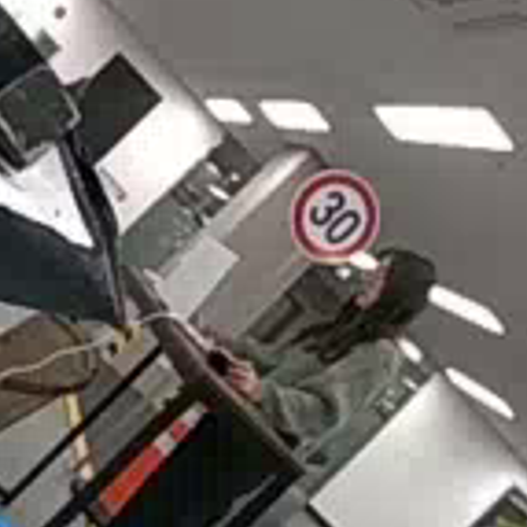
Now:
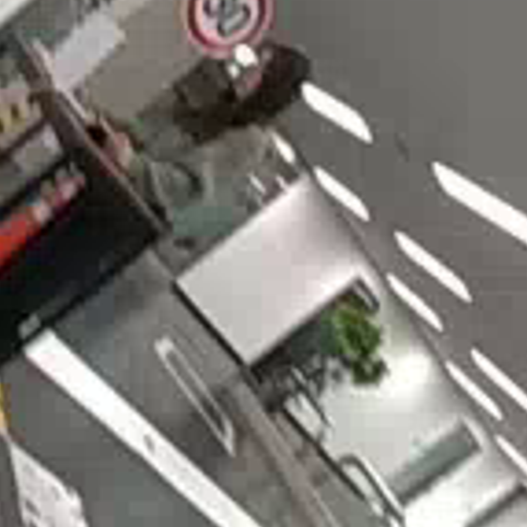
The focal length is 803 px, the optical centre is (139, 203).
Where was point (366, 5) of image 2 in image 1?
[478, 196]
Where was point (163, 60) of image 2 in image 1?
[275, 271]
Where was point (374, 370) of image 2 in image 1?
out of view
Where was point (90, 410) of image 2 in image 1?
out of view
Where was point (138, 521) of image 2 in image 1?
out of view
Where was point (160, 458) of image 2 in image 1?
out of view
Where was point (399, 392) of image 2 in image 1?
out of view
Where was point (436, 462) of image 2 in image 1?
out of view
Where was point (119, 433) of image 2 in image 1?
out of view
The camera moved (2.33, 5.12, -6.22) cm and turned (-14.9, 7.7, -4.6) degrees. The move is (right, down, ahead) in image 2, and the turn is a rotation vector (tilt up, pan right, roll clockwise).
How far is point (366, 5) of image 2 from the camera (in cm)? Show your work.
Same point in image 1: (478, 196)
Lens distortion: small
Corrected for the turn = (478, 196) rotated by (14.9, -7.7, 4.6) degrees = (373, 10)
Shift in x = 373 - 366 = 7 px, too small to triangulate
Depth by eye ≈ 457.1 cm
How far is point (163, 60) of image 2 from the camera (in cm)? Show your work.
Same point in image 1: (275, 271)
Lens distortion: small
Corrected for the turn = (275, 271) rotated by (14.9, -7.7, 4.6) degrees = (169, 67)
Shift in y = 67 - 60 = 7 px, too small to triangulate
Depth by eye ≈ 553.6 cm
